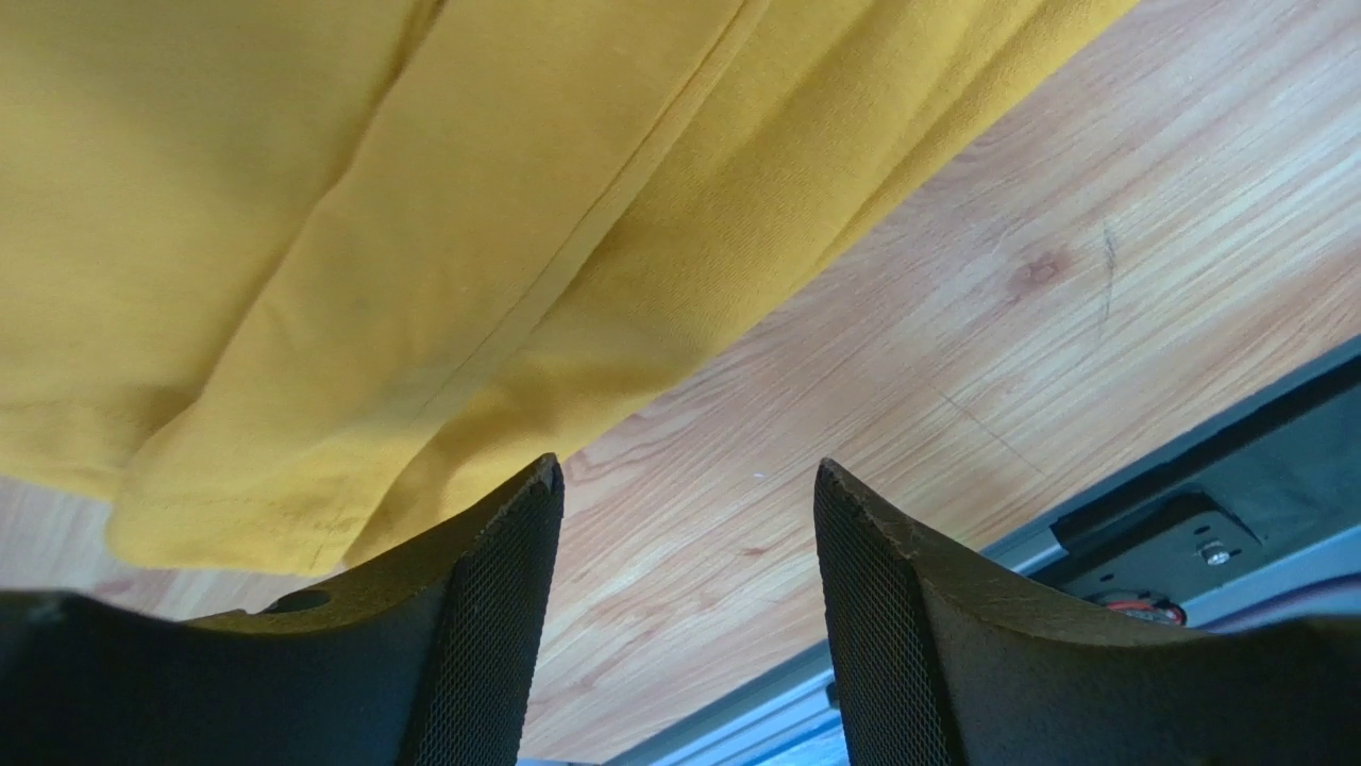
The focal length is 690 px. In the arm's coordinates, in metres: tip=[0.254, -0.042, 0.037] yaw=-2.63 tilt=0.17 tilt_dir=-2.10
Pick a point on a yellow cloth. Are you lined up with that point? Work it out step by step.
Yellow cloth: at (399, 227)
Where the gripper would land: (672, 393)
Offset right in the picture ≈ -0.049 m
Offset up in the picture ≈ 0.052 m
Picture right, in the arm's axes = (cos(yaw), sin(yaw)) = (cos(-2.63), sin(-2.63)) = (-0.872, -0.490)
Picture up, in the arm's axes = (-sin(yaw), cos(yaw)) = (0.490, -0.872)
Move = offset right × picture right + offset up × picture up = -0.049 × (-0.872, -0.490) + 0.052 × (0.490, -0.872) = (0.068, -0.021) m
Target = tip + move = (0.254, -0.042) + (0.068, -0.021) = (0.322, -0.063) m
Distance to move = √(0.068² + (-0.021)²) = 0.071 m
Lined up (within 0.02 m)? 0.071 ≥ 0.02, so no
